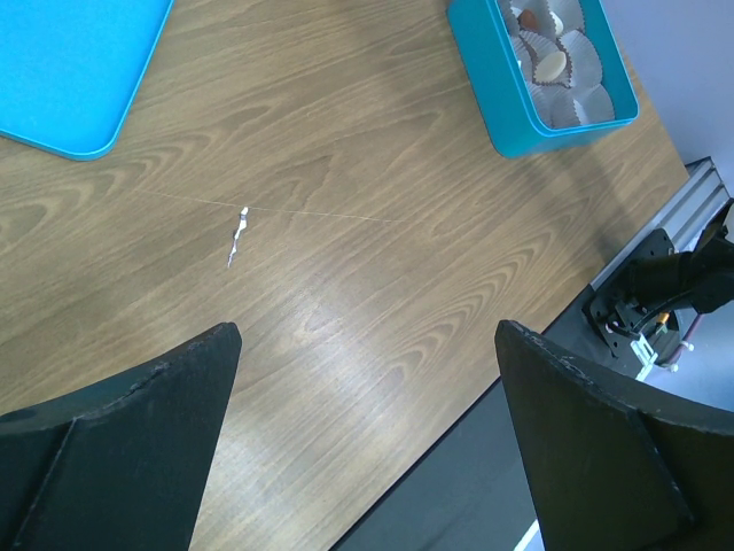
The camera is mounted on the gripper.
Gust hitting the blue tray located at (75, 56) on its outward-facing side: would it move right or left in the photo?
right
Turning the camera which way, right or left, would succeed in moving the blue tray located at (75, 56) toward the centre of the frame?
left
